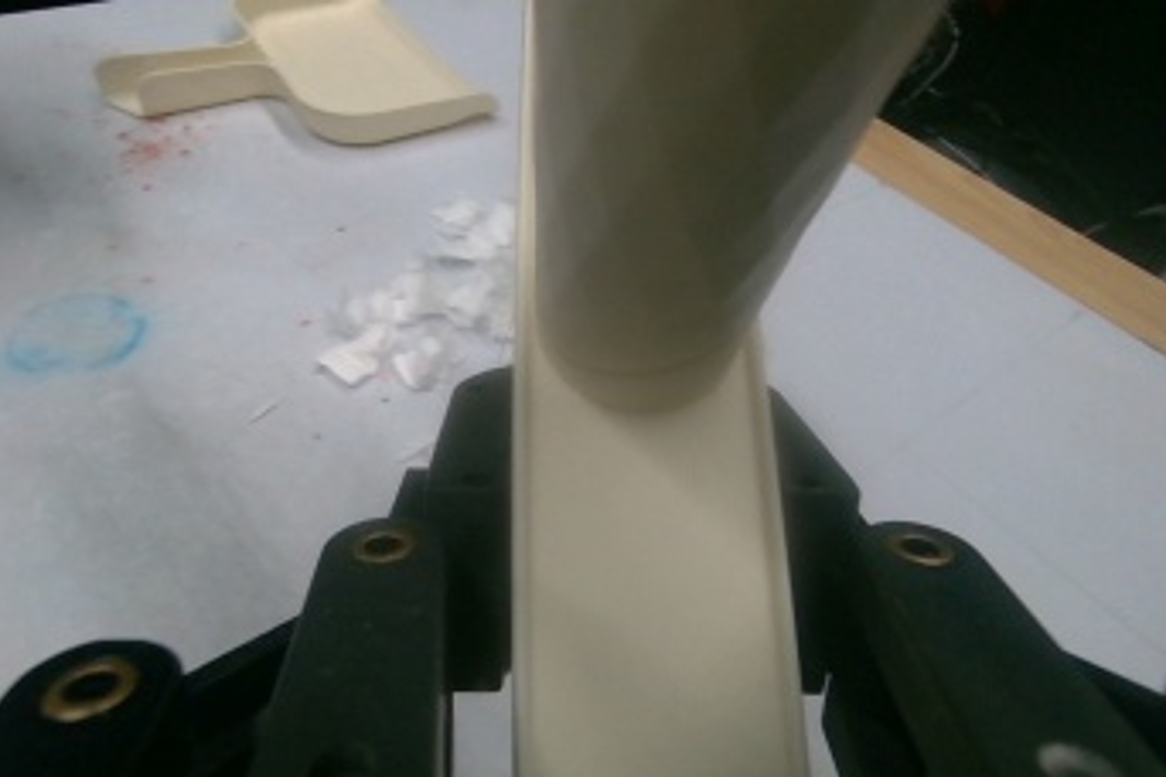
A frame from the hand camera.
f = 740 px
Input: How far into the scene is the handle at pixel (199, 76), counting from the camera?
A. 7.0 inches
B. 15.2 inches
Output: B. 15.2 inches
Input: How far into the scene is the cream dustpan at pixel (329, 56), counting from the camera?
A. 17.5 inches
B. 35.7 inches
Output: A. 17.5 inches
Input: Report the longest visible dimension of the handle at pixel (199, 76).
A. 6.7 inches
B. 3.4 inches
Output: B. 3.4 inches
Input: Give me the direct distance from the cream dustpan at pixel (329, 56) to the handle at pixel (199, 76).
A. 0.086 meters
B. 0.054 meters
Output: A. 0.086 meters
